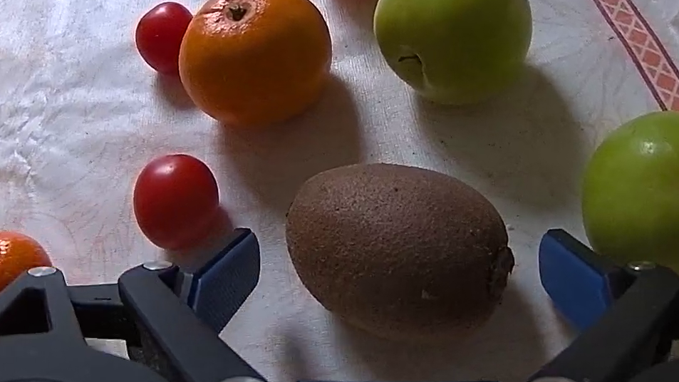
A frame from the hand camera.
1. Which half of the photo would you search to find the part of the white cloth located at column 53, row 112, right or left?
left
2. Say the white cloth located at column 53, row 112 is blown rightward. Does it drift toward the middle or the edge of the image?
the middle
